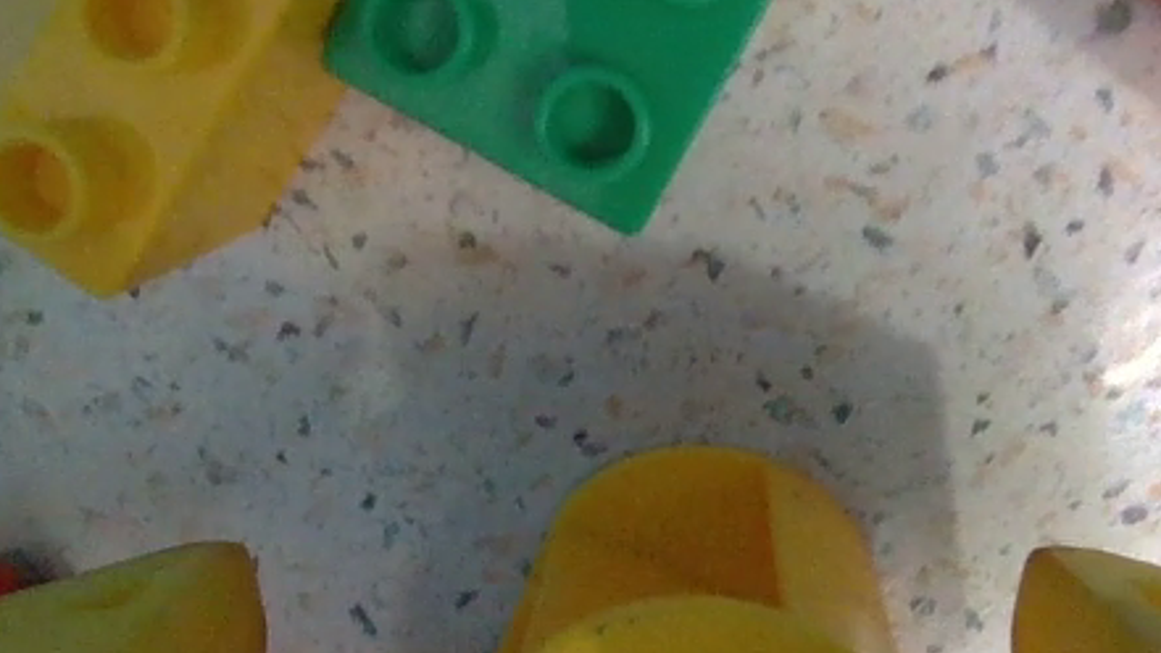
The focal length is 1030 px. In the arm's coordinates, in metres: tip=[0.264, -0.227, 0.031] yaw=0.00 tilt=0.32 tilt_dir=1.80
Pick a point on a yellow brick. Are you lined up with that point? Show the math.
Yellow brick: at (135, 88)
Spot straight below the gripper: (632, 601)
Offset right in the picture: about -0.038 m
Offset up in the picture: about 0.047 m
Picture right, in the arm's axes = (cos(yaw), sin(yaw)) = (cos(0.00), sin(0.00)) = (1.000, 0.000)
Picture up, in the arm's axes = (-sin(yaw), cos(yaw)) = (0.000, 1.000)
Move = offset right * picture right + offset up * picture up = -0.038 * (1.000, 0.000) + 0.047 * (0.000, 1.000) = (-0.038, 0.047) m
New position = tip + move = (0.264, -0.227) + (-0.038, 0.047) = (0.226, -0.180) m
Distance to move = sqrt((-0.038)^2 + 0.047^2) = 0.060 m
Lined up (within 0.02 m)? 0.060 >= 0.02, so no
